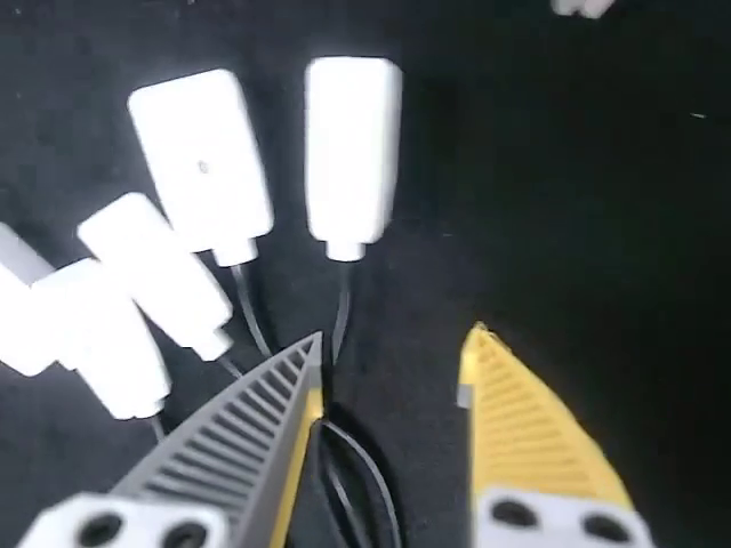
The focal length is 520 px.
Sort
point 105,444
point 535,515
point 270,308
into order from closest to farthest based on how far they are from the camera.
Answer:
point 535,515 < point 270,308 < point 105,444

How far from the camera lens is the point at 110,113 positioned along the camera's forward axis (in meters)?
0.178

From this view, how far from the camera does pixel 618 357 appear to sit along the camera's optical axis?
171 millimetres

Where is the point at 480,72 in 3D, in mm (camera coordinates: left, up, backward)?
(-39, 59, -158)

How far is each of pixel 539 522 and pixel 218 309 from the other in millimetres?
123

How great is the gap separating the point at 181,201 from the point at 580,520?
0.407 feet

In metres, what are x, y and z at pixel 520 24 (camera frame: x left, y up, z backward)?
(-0.049, 0.072, -0.154)

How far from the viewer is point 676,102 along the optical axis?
152 mm

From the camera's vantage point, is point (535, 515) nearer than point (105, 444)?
Yes

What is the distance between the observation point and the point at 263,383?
0.107 meters

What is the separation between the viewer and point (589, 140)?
0.519ft

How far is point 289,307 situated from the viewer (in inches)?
7.24

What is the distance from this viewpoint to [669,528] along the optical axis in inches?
7.16

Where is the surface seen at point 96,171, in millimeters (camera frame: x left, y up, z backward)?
(90, 34, -183)

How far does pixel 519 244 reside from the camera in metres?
0.168

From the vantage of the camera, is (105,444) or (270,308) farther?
(105,444)

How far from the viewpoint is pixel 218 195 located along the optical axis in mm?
148

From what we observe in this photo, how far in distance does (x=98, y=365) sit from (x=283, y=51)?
0.117m

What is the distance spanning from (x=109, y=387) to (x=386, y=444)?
0.321 ft

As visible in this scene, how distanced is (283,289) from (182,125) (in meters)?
0.065

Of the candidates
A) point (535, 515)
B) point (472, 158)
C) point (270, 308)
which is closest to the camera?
point (535, 515)

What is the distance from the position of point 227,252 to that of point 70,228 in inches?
2.91

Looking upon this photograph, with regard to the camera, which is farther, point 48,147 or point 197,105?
point 48,147
